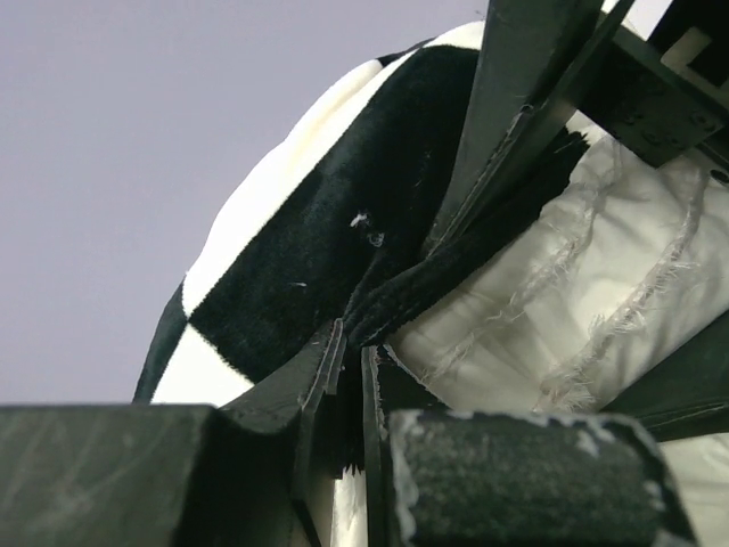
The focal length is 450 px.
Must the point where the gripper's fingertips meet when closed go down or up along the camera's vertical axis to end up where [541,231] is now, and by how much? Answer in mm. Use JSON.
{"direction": "up", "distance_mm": 35}

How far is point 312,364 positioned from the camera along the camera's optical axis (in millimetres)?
99

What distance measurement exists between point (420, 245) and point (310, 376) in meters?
0.081

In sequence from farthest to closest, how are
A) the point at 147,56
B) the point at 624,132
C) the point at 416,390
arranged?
1. the point at 147,56
2. the point at 624,132
3. the point at 416,390

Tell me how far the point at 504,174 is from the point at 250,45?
23.35 inches

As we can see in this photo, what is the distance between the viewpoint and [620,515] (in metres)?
0.028

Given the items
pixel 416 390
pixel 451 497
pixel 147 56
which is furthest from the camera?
pixel 147 56

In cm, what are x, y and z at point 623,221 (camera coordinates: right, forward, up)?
(9.4, 15.9, 2.3)

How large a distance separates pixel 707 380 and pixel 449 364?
0.076m

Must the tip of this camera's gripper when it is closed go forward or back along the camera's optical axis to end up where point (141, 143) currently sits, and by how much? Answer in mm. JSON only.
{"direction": "forward", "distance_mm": 437}

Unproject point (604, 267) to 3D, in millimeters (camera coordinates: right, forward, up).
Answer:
(86, 159, 6)

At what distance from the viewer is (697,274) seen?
15.4 cm

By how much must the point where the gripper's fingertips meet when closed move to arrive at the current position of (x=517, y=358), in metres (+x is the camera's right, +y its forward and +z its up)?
(0.059, 0.010, -0.011)

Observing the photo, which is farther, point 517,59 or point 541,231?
point 541,231

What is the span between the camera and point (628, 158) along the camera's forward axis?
16.3 cm

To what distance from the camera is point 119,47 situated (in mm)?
515

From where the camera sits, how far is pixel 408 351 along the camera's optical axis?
15.4 cm

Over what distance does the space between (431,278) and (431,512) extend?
0.120 meters

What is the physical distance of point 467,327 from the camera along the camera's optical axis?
6.22 inches

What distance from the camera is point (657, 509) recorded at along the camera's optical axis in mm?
29

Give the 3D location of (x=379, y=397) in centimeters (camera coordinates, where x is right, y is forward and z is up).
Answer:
(0.2, 8.1, -2.1)

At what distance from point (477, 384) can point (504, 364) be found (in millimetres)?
13

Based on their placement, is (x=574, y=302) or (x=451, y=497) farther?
(x=574, y=302)

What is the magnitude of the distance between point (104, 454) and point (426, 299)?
121 millimetres

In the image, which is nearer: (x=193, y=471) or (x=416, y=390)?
(x=193, y=471)

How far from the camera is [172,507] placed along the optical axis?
2.8cm

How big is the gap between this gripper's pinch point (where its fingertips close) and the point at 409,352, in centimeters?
2.1
